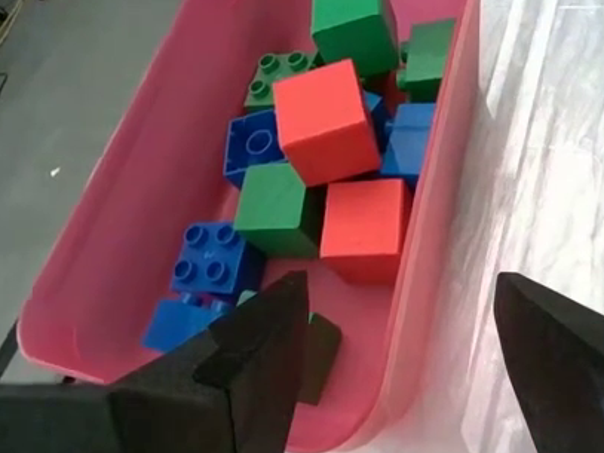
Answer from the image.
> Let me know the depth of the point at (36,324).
165 mm
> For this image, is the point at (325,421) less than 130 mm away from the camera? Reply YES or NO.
NO
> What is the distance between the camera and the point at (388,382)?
120 mm
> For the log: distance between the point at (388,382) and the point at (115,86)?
1966 mm
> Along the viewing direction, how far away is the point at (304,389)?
172 mm
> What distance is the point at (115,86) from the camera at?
1860 mm
